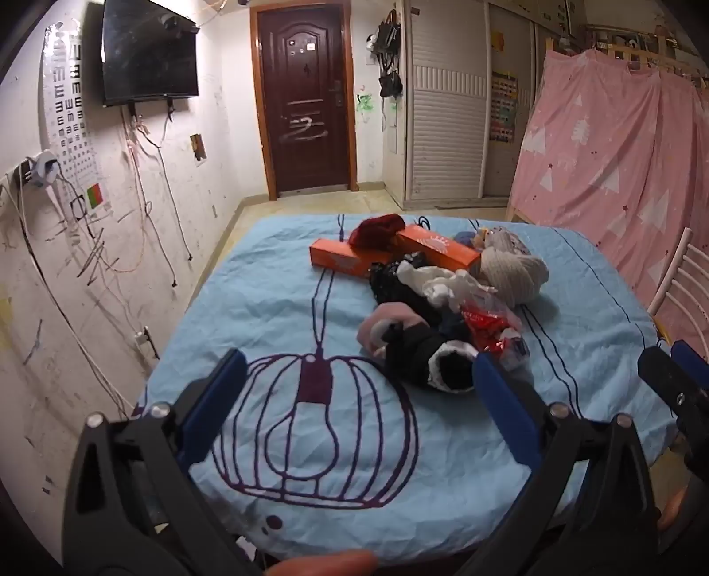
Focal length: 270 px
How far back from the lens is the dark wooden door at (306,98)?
209.0cm
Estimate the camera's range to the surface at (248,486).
11.8cm
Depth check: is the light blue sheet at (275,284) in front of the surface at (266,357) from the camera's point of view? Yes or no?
no
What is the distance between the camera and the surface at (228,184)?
209.4cm
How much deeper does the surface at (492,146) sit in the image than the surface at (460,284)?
185.1cm
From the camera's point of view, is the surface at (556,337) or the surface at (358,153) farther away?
the surface at (358,153)
